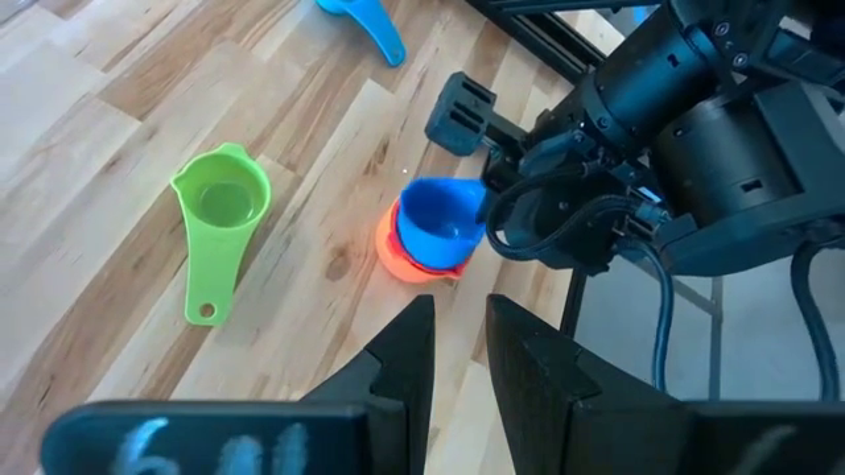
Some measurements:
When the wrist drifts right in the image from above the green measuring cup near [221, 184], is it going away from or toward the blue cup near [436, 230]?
toward
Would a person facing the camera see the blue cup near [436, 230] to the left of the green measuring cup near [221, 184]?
yes
